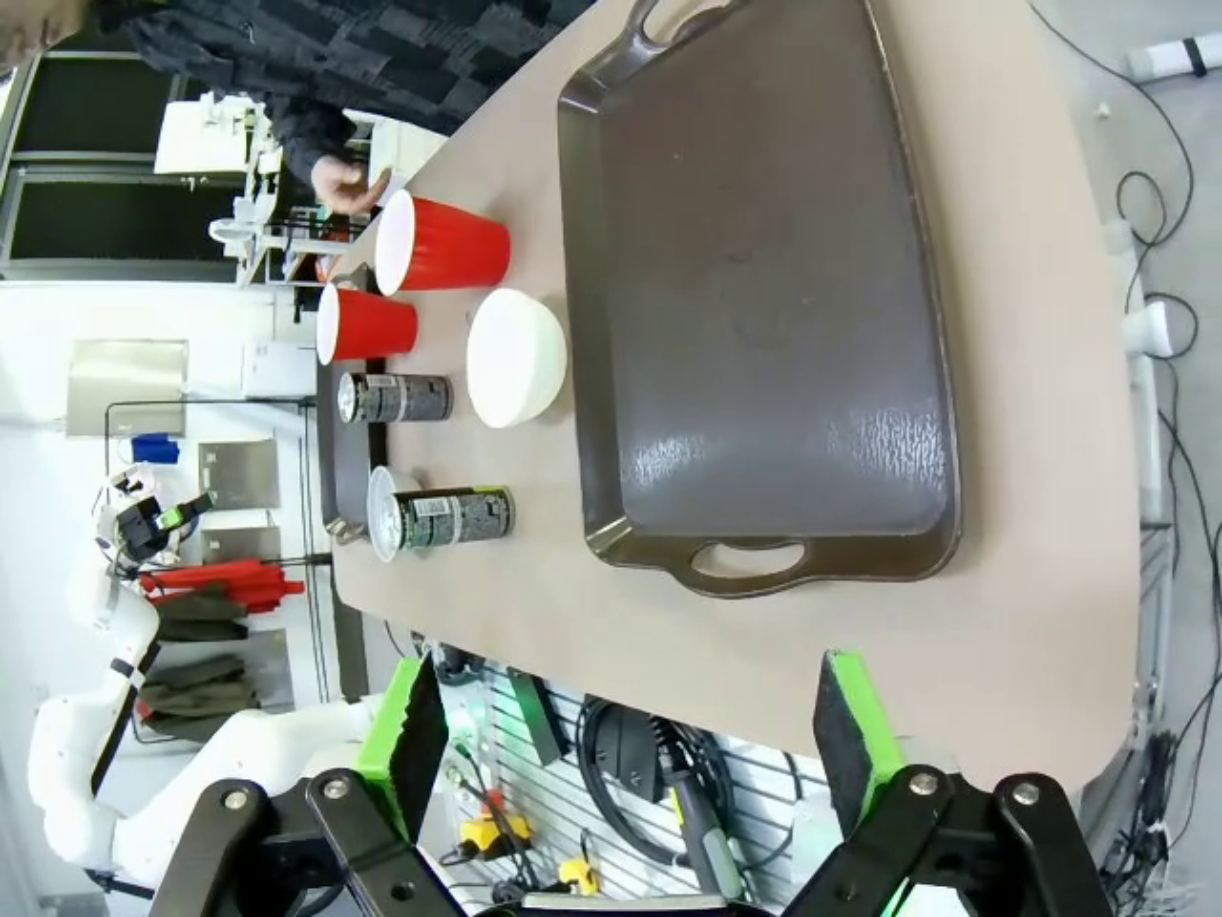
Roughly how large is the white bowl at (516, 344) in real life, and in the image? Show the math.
Physical span ~ 10.4 cm
Opposite edges: (516, 291), (516, 423)
Span in the image = 423 - 291 = 132 px
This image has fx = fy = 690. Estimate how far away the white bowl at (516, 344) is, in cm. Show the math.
Distance = focal length * physical span / span in the image = 690 * 10.4 / 132 = 54.4 cm
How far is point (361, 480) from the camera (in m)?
0.961
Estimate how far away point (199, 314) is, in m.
3.648
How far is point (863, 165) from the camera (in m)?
0.334
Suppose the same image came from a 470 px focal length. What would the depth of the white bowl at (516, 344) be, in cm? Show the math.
Distance = focal length * physical span / span in the image = 470 * 10.4 / 132 = 37.0 cm
